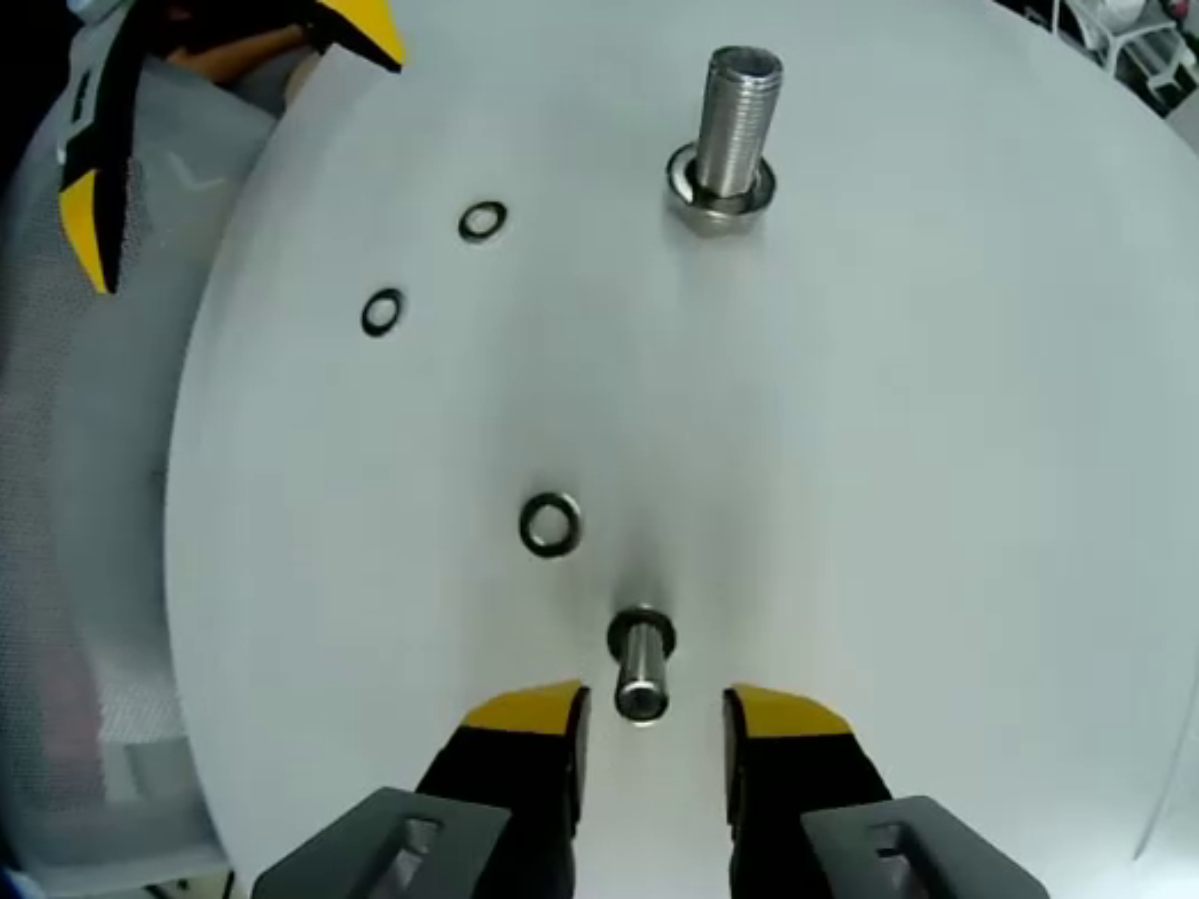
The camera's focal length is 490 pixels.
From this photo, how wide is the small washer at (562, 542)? around 1.8 centimeters
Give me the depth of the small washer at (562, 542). around 13.9 centimeters
